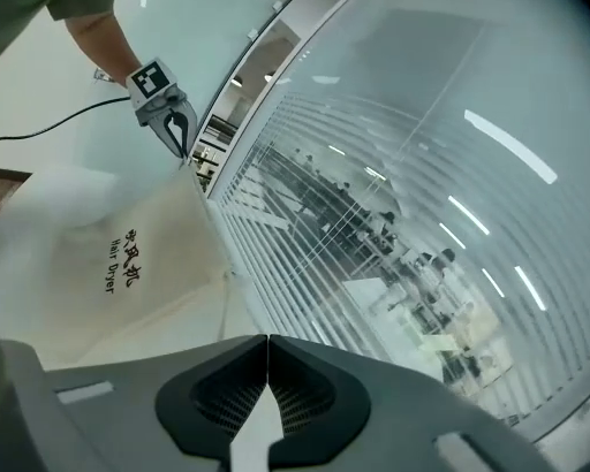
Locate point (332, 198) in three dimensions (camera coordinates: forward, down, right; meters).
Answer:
(0.372, -0.080, 0.080)

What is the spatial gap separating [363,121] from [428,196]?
0.220m

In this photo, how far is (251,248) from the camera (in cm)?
48.1

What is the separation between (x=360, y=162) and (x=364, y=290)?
0.823ft

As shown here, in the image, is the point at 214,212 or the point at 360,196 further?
the point at 214,212

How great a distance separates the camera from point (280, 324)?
0.375m

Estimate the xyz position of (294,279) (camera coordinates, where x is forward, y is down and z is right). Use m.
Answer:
(0.386, 0.097, 0.000)

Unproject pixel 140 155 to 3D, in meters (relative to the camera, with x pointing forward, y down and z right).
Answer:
(1.064, -0.711, -1.259)

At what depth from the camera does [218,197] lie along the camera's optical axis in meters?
0.666

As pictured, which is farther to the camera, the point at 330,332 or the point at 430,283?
the point at 330,332

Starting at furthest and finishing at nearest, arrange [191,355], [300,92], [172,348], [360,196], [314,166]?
[300,92] > [314,166] > [360,196] > [172,348] > [191,355]

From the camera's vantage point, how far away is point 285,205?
0.451 metres

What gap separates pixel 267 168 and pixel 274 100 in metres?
0.279

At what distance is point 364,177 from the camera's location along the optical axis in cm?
33.4

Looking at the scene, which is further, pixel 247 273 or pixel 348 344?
pixel 247 273

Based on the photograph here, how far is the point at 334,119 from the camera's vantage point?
40.2 cm

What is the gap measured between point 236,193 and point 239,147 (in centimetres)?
19.4

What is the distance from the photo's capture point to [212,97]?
1083 millimetres

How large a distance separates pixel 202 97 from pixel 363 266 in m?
1.585

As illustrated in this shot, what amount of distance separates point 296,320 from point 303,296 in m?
0.058

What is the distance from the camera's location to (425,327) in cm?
21.7

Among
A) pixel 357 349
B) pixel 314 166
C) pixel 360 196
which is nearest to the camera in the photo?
pixel 357 349

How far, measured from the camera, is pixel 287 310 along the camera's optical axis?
1.233 ft
